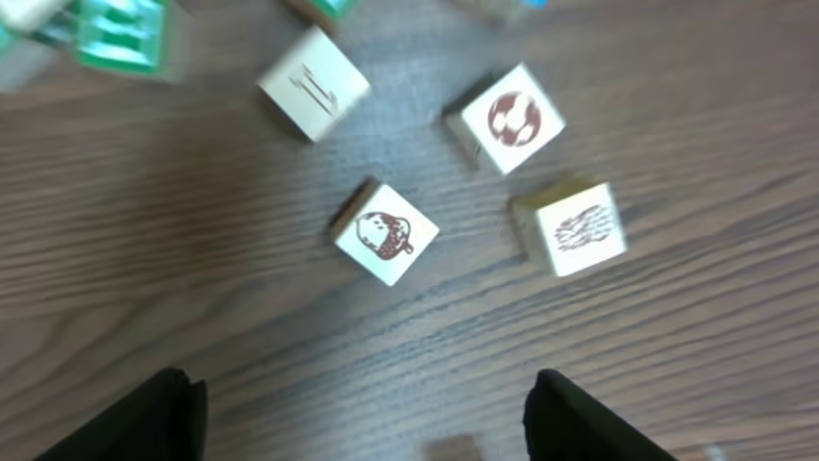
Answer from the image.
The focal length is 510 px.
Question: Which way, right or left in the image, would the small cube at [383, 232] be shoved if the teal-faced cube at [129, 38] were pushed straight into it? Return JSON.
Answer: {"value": "right"}

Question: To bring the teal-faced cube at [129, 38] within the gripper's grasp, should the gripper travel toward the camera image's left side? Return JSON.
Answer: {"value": "yes"}

